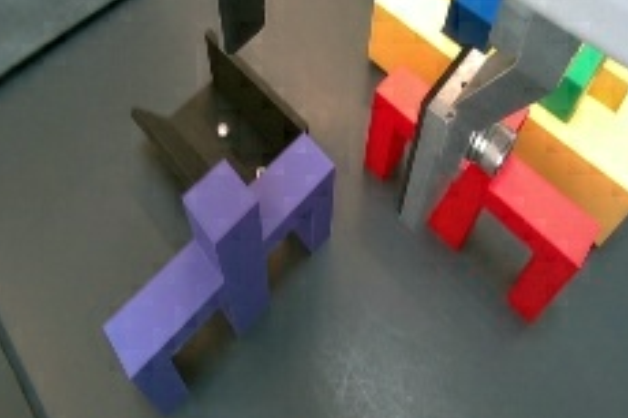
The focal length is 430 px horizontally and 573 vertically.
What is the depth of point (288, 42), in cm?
43.2
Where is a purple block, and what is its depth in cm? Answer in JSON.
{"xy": [225, 263], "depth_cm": 23.8}
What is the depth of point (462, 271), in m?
0.32
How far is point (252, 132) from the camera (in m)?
0.37
